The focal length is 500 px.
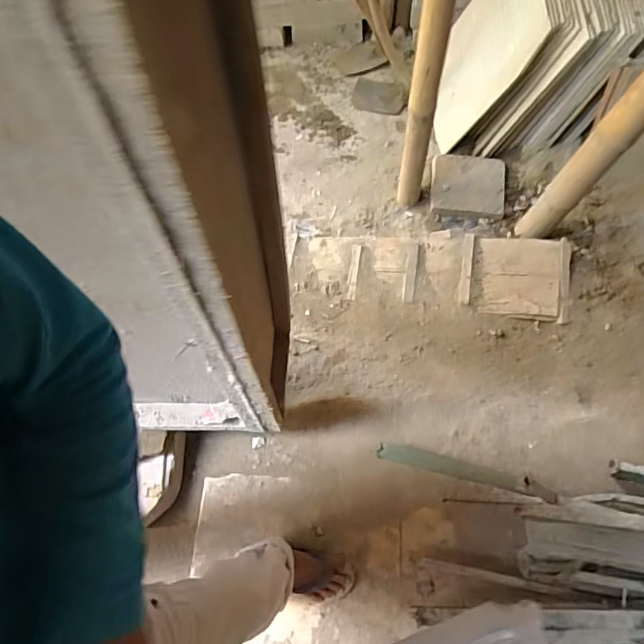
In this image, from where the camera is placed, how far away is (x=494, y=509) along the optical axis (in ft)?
4.21

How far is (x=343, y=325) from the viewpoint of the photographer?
1723mm

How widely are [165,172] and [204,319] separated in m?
0.28

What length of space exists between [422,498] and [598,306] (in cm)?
88.9

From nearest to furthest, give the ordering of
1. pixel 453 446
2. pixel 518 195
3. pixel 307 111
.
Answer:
pixel 453 446, pixel 518 195, pixel 307 111

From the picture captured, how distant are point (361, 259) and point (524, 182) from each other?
0.81 metres

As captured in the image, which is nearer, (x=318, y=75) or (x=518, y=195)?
(x=518, y=195)

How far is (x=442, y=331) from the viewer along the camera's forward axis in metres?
1.66

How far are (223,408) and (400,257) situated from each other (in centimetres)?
93.0

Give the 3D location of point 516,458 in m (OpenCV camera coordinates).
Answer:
(0.537, 0.378, 1.379)

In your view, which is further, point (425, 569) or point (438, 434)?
point (438, 434)

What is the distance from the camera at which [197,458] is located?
1.46 m

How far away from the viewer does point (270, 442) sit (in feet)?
4.56

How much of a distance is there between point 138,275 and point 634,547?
46.30 inches

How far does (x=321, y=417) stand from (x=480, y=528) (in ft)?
1.66

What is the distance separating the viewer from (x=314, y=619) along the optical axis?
1198 mm

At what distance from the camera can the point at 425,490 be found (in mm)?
1284

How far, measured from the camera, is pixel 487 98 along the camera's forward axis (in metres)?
1.98

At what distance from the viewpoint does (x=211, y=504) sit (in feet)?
4.28

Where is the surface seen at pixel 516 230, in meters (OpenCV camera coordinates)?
(0.737, -0.345, 1.883)

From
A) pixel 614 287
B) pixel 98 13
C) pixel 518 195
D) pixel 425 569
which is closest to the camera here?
pixel 98 13

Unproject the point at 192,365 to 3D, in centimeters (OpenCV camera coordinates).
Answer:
(-26.2, 8.8, 101.1)

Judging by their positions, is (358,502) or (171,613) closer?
(171,613)
